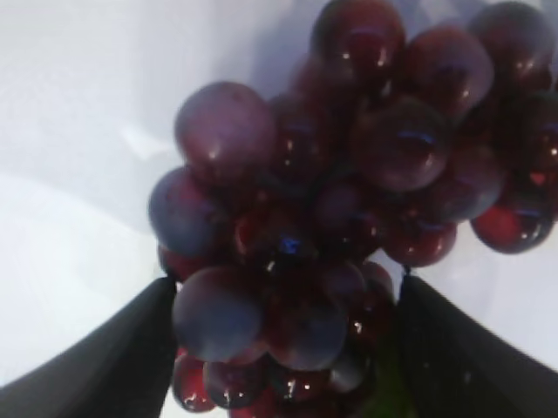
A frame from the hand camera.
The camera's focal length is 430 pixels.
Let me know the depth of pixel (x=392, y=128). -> 74mm
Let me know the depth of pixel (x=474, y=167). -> 83mm
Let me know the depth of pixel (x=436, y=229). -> 95mm
